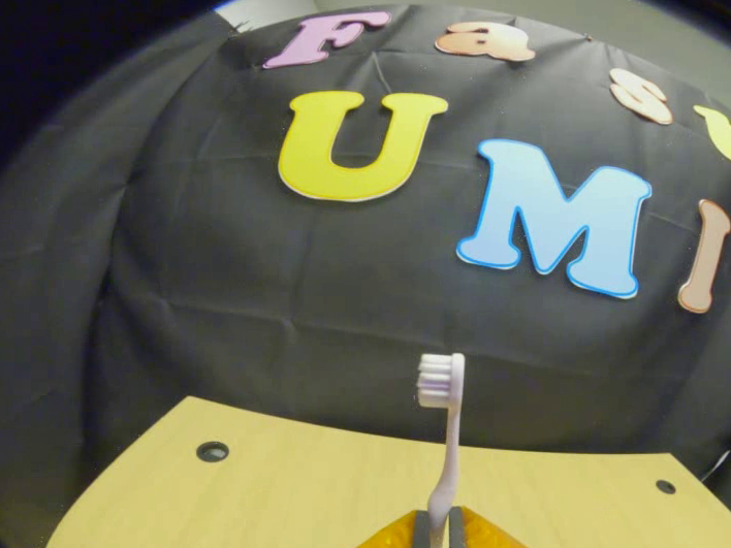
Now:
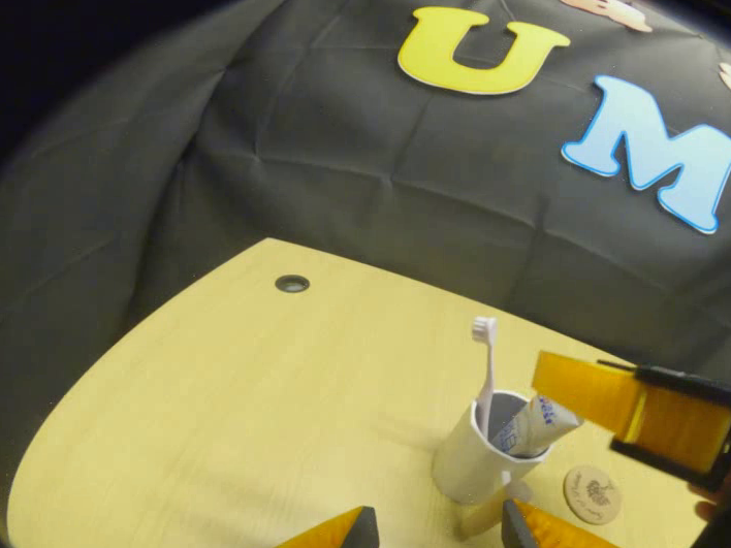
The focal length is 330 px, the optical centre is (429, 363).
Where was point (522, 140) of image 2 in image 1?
[416, 250]
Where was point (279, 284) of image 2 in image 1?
[200, 453]
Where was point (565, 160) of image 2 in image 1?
[462, 262]
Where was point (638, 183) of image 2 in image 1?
[543, 266]
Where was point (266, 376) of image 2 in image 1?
out of view
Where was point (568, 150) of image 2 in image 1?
[463, 248]
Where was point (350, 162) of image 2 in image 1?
[249, 307]
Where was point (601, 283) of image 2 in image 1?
[530, 385]
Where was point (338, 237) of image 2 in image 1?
[255, 387]
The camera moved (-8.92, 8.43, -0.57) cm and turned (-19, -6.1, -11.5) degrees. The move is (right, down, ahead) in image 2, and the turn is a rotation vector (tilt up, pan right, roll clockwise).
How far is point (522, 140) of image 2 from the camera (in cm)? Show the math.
Same point in image 1: (416, 250)
Lens distortion: too large to triangulate
Depth ≈ 47.9 cm
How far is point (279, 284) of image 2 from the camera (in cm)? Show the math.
Same point in image 1: (200, 453)
Lens distortion: too large to triangulate
Depth ≈ 50.9 cm
